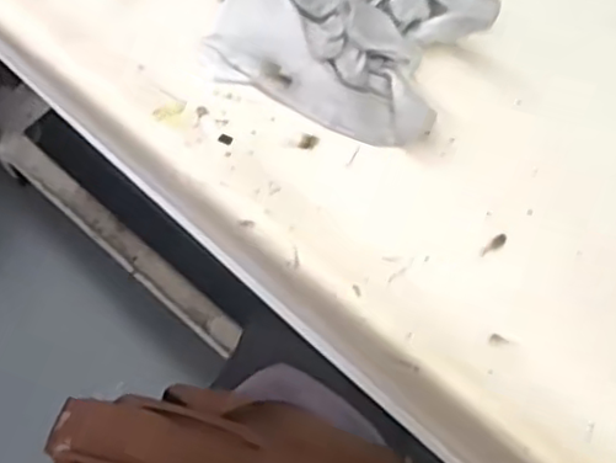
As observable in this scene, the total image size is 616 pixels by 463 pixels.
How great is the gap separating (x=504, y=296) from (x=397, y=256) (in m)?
0.054

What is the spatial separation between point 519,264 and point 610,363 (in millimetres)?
61

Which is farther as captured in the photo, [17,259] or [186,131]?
[17,259]

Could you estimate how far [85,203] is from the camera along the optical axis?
112.3cm

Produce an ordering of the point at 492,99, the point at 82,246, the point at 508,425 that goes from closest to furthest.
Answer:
1. the point at 508,425
2. the point at 492,99
3. the point at 82,246

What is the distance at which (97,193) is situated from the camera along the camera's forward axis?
44.51 inches

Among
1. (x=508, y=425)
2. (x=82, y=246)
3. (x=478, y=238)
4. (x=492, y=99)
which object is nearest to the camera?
(x=508, y=425)

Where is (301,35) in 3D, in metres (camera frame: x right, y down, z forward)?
(-0.004, -0.107, 0.425)

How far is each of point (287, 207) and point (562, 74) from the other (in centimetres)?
17.5

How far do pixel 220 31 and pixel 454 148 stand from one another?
0.148 metres

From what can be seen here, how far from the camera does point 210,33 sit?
0.443 meters

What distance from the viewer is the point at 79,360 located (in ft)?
4.603

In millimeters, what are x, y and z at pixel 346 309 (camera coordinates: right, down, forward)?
(19, 39, 383)

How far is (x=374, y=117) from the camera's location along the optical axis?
1.350 ft

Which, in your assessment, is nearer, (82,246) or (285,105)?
(285,105)

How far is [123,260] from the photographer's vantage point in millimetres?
1093

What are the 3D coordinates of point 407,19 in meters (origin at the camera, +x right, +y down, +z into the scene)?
(0.054, -0.115, 0.427)

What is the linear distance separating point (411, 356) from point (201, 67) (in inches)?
7.81

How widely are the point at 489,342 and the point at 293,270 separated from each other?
3.99 inches

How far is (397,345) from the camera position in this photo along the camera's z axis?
0.372m

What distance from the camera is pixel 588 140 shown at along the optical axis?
16.53 inches

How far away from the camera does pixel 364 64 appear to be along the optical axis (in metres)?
0.418

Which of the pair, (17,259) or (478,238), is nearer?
(478,238)
